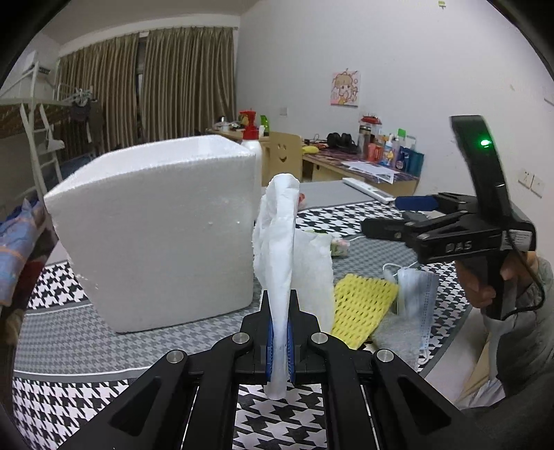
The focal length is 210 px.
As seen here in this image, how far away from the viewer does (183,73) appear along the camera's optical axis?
2407 millimetres

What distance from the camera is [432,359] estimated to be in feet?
0.531

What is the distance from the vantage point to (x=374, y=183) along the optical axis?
0.768 metres

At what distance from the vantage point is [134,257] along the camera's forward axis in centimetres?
13.6

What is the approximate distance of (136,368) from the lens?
0.140 m

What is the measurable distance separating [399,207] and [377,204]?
0.316 meters

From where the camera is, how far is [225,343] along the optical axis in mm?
74

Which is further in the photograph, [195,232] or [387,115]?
[387,115]

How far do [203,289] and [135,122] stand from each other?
375.6 centimetres

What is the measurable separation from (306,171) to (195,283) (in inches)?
43.48

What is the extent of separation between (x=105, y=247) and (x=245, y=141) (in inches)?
11.14

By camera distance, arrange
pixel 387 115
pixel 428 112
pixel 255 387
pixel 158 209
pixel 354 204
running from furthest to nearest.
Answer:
pixel 387 115
pixel 428 112
pixel 354 204
pixel 255 387
pixel 158 209

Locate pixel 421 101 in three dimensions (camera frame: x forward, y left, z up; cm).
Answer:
(84.3, -84.2, 82.7)

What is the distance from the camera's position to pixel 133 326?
0.169m

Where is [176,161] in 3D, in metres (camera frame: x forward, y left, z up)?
(0.119, 0.066, 0.051)

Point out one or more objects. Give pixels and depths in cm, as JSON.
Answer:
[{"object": "white foam box", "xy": [156, 235], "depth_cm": 13.7}, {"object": "white paper tissue", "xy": [280, 242], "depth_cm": 11.4}]

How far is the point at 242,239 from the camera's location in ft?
0.570

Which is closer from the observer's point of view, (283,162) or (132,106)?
(283,162)
